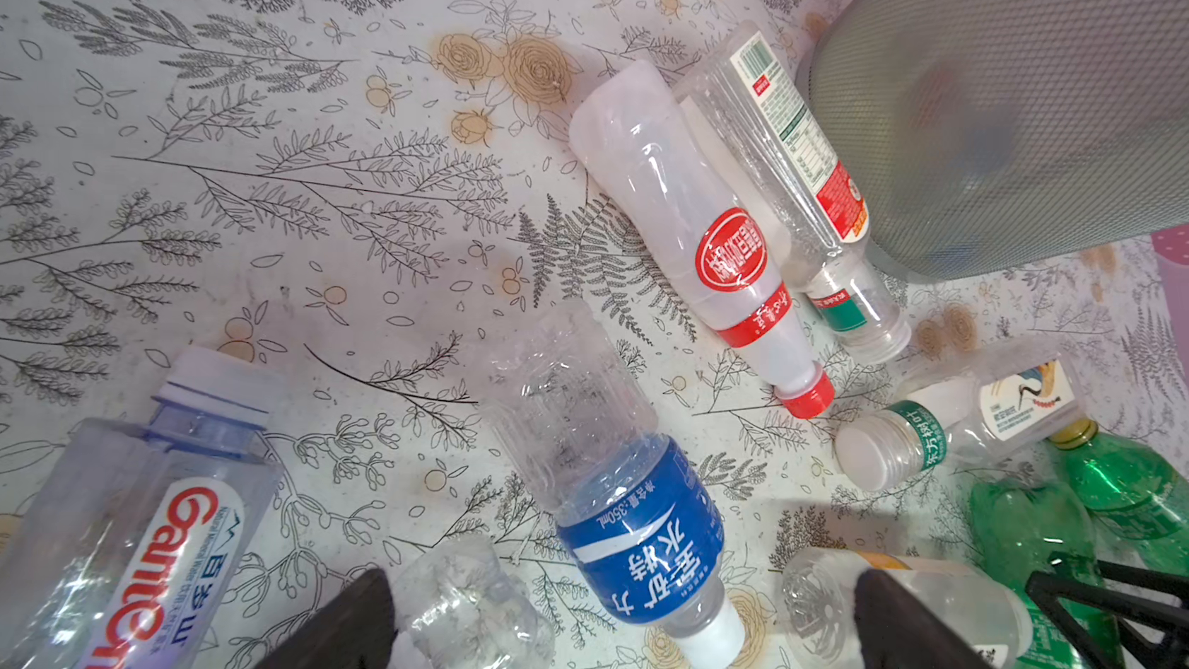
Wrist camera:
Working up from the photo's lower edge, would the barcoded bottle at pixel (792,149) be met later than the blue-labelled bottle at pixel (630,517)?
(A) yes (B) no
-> (A)
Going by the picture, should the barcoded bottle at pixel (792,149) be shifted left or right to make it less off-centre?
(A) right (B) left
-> (B)
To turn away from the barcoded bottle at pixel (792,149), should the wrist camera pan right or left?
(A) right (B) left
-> (B)
